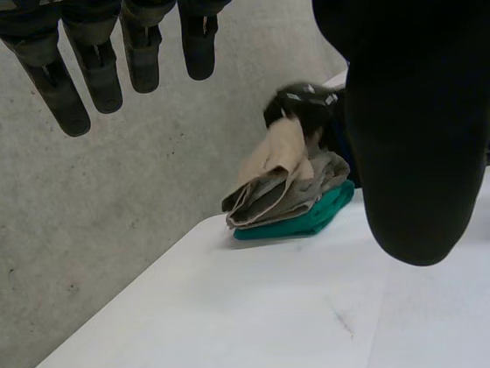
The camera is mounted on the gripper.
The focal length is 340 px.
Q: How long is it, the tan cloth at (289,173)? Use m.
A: Roughly 0.237 metres.
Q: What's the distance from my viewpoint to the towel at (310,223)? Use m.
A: Roughly 0.612 metres.
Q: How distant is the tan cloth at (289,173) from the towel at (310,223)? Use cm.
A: Roughly 10.1 centimetres.
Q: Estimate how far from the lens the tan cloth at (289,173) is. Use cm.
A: Roughly 58.6 centimetres.
